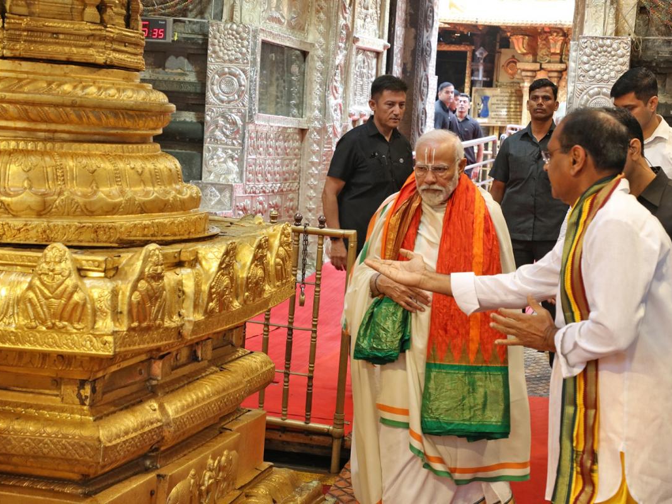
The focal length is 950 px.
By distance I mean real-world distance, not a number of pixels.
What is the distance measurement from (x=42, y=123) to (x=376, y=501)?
6.33 feet

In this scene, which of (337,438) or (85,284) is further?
(337,438)

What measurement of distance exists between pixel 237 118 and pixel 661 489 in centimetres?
592

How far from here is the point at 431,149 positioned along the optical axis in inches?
133

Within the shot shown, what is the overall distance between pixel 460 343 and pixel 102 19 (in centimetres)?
166

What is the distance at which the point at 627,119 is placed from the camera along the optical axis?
2.58 meters

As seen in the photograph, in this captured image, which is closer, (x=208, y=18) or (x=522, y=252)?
(x=522, y=252)

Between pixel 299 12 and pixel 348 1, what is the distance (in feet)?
2.68

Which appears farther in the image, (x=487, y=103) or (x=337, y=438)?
(x=487, y=103)

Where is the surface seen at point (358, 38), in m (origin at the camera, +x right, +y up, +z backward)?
(0.24, 2.28, -10.16)

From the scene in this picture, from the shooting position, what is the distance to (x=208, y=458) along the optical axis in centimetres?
244

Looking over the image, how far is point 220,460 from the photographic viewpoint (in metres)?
2.50

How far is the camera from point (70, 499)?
2073 mm

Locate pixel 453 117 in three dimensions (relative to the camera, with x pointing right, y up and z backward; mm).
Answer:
(1515, 1739, -12362)

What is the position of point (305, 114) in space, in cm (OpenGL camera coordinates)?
(-30, 135, -936)

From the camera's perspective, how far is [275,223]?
2839 mm

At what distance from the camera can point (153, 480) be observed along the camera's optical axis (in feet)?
7.36

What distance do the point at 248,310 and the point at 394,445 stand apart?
1231 millimetres

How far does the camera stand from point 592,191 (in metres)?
2.41

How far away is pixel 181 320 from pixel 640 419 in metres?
1.12

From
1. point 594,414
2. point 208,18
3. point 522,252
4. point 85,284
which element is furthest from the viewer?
point 208,18

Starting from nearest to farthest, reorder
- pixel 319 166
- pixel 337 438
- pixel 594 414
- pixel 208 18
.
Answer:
pixel 594 414 → pixel 337 438 → pixel 208 18 → pixel 319 166

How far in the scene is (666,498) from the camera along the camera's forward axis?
7.67ft
